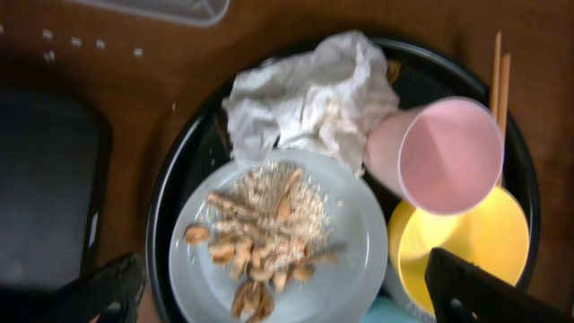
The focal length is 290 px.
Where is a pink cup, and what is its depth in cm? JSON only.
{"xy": [435, 148], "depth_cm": 24.3}
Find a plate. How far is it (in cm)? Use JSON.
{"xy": [332, 300], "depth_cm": 27.6}
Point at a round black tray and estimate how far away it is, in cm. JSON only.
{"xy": [433, 79], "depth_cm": 26.7}
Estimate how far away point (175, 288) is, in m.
0.237
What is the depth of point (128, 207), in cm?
24.5
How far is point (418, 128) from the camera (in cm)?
24.7
